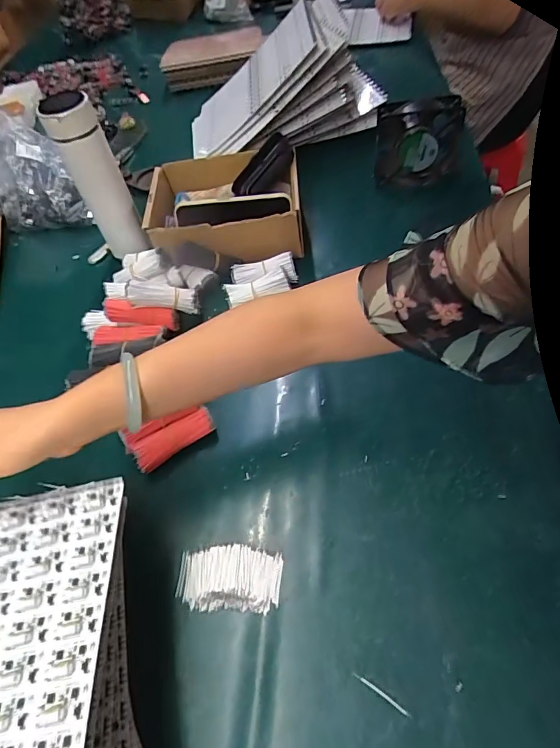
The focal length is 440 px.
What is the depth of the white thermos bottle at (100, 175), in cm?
60.7
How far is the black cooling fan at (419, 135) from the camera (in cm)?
66.4
